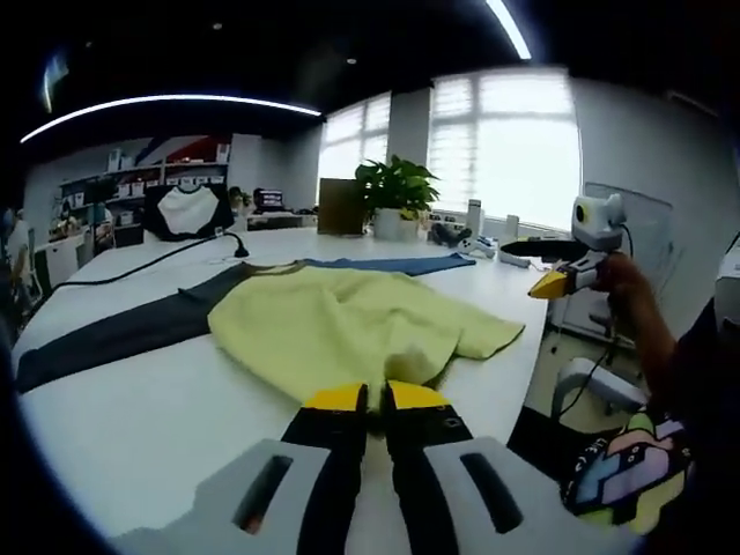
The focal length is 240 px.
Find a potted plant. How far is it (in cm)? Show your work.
Pixel: (399, 191)
Opposite edges: (365, 205), (435, 189)
Span in the image = √((435 − 365)² + (205 − 189)²) = 72 px
Physical span ≈ 30.9 cm
Distance from the camera = focal length × physical span ÷ span in the image = 240 × 30.9 ÷ 72 = 103.0 cm
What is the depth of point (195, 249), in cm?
57.1
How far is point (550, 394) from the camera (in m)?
1.056
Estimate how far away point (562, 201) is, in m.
1.687
